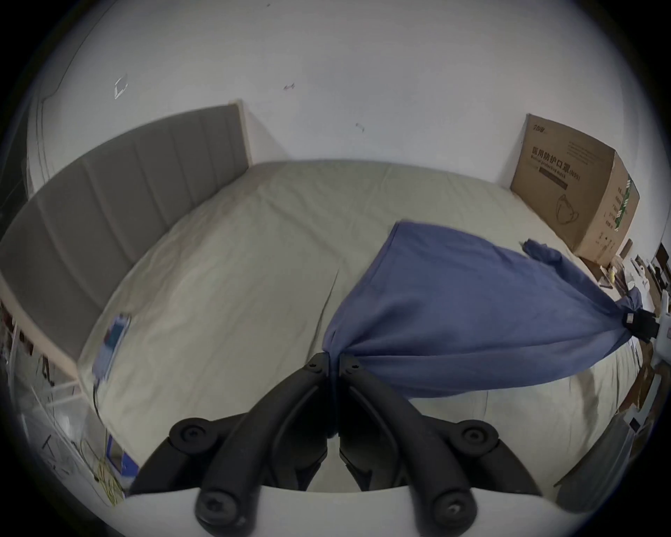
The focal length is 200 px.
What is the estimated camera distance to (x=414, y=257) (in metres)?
0.34

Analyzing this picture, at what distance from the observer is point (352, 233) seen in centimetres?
40.9

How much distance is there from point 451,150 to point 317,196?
0.79 m

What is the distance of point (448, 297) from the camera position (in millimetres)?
267

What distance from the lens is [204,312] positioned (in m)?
0.27

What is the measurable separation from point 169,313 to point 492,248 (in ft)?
2.15

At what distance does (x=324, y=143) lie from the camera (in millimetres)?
865

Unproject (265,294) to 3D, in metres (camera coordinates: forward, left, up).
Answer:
(0.296, 0.109, -0.040)

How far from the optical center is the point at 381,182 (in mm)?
635

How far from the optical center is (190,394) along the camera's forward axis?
0.575ft

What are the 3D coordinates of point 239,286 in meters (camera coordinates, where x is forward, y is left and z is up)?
(0.309, 0.162, -0.028)

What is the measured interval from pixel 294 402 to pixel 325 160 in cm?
100.0

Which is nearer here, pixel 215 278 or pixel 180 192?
pixel 215 278

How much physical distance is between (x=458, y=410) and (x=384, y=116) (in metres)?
1.05

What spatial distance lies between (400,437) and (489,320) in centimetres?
28.3

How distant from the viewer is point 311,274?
0.33 metres

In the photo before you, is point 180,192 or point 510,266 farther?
point 180,192

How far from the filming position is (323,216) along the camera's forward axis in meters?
0.46

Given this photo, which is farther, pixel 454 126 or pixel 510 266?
pixel 454 126

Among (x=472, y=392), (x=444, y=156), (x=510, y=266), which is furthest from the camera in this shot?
(x=444, y=156)

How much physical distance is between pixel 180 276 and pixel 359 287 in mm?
355

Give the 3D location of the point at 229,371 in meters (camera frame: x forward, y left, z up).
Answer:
(0.207, 0.134, -0.129)

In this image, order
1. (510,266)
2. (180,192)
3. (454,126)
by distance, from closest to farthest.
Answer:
(510,266)
(180,192)
(454,126)
